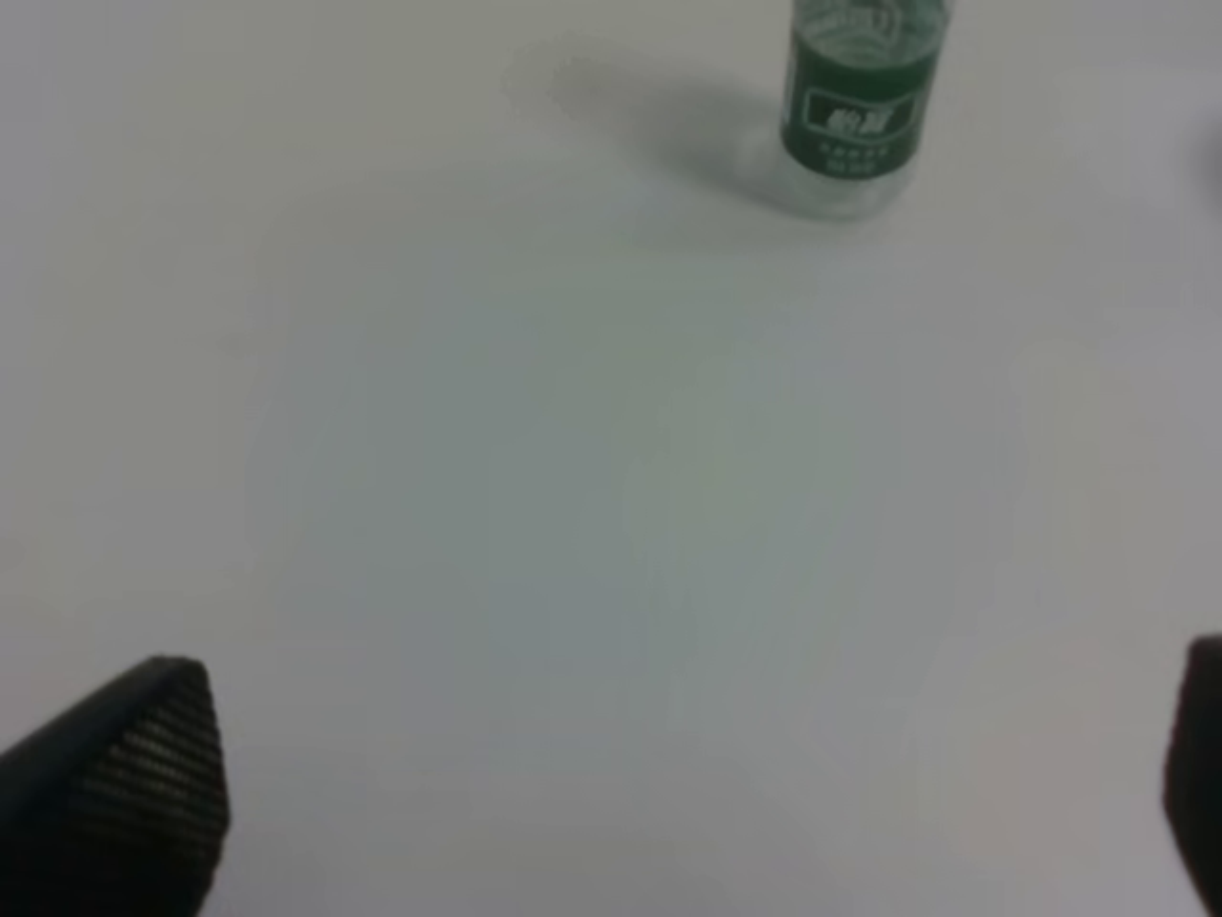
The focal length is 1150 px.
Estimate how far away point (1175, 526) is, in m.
0.382
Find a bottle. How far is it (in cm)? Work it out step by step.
Location: (863, 56)
Edges: (785, 97), (923, 113)
Span in pixels = sqrt((923 - 785)^2 + (113 - 97)^2) = 139 px
Actual span ≈ 5.2 cm
Distance from the camera = focal length * actual span / span in pixels = 1150 * 5.2 / 139 = 43.0 cm
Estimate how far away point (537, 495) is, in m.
0.388
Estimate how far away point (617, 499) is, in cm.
38.7
